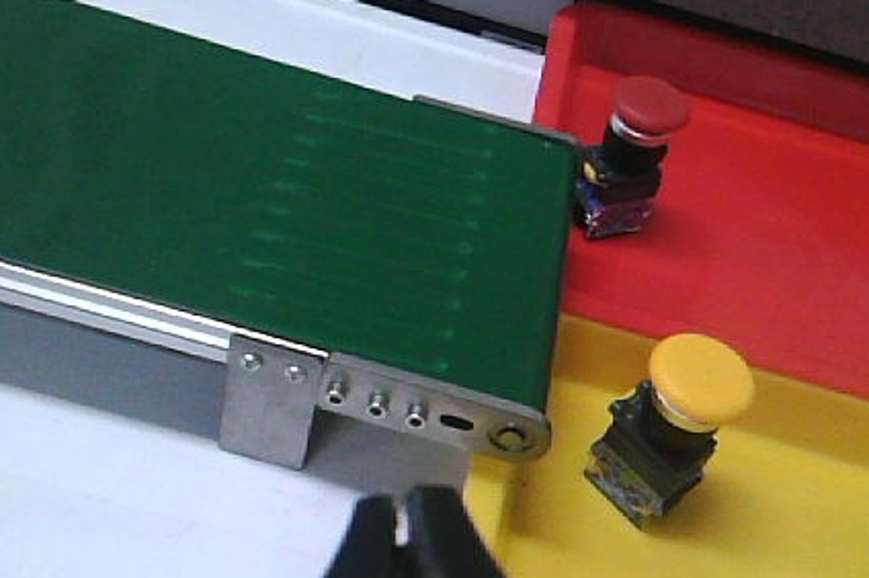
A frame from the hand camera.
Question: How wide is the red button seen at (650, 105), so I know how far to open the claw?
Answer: roughly 3.4 cm

